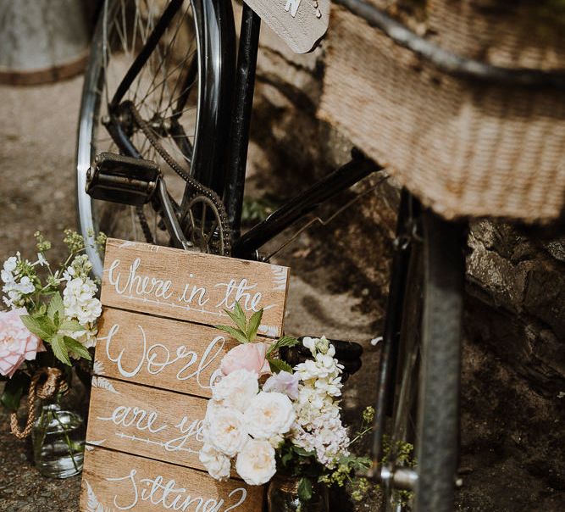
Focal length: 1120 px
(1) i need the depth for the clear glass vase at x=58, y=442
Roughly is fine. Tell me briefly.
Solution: Looks like 165 centimetres.
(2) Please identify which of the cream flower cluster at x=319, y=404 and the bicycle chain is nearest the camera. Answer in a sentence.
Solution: The cream flower cluster is closer.
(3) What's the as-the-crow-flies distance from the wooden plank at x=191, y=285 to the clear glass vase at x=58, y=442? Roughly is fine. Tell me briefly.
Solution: Somewhere around 34 centimetres.
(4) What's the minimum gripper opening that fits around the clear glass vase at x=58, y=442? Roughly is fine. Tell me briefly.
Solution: Roughly 8 centimetres.
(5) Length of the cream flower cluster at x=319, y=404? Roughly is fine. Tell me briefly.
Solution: Roughly 16 centimetres.
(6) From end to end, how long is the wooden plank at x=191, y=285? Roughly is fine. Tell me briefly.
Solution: Roughly 25 centimetres at its longest.
